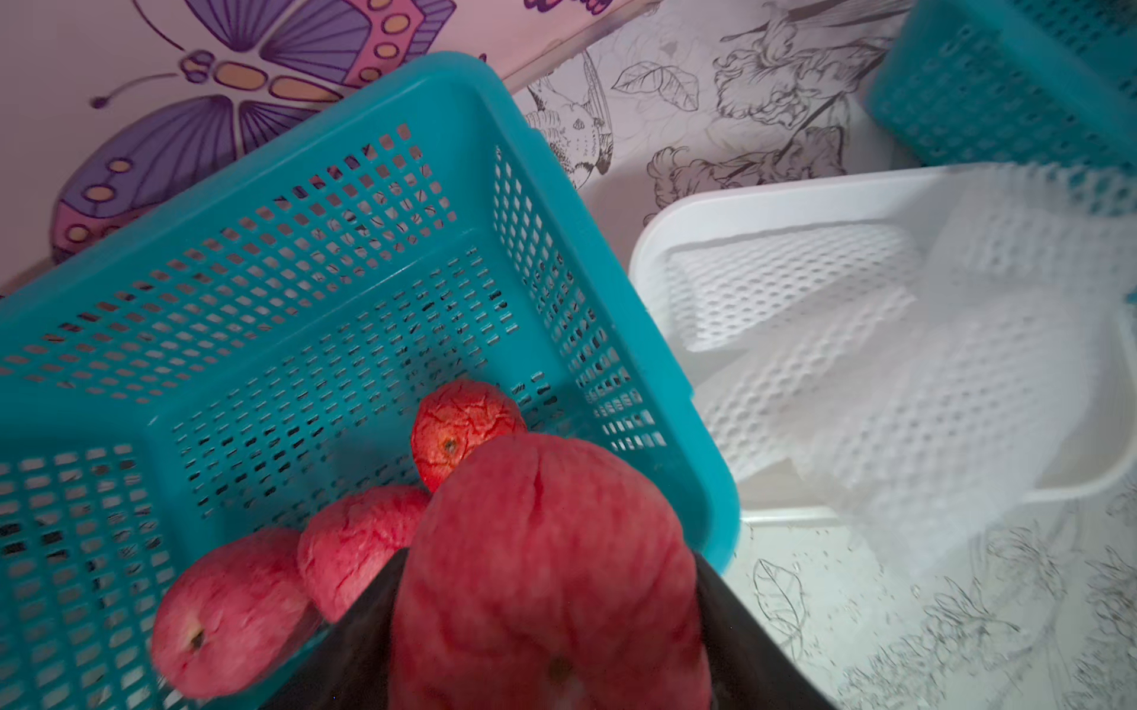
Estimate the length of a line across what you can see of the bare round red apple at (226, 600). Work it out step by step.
Real size ≈ 6.6 cm
Endpoints: (208, 554), (259, 679)
Size in the image = √((259 − 208)² + (679 − 554)²) = 135 px
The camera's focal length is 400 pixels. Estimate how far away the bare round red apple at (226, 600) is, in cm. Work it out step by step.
Depth = focal length × real size / size in the image = 400 × 6.6 / 135 = 19.6 cm
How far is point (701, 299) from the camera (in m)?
0.231
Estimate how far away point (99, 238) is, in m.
0.262
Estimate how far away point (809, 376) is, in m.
0.204
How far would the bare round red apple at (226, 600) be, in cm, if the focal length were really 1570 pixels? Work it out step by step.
Depth = focal length × real size / size in the image = 1570 × 6.6 / 135 = 76.8 cm
